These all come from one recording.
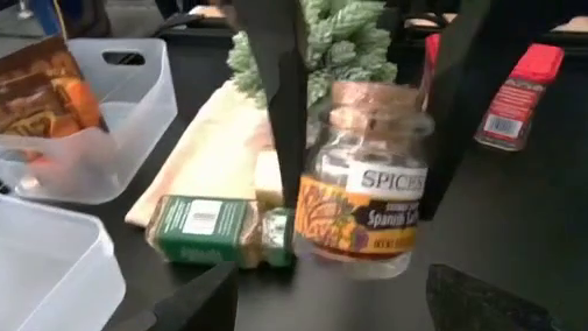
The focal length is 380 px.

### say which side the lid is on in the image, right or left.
Right

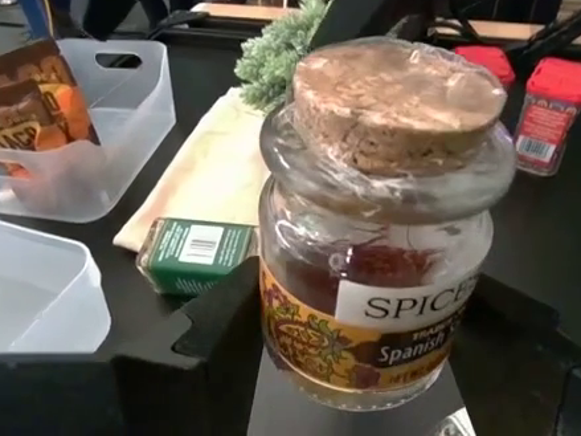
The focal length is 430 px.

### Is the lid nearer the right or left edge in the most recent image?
Right

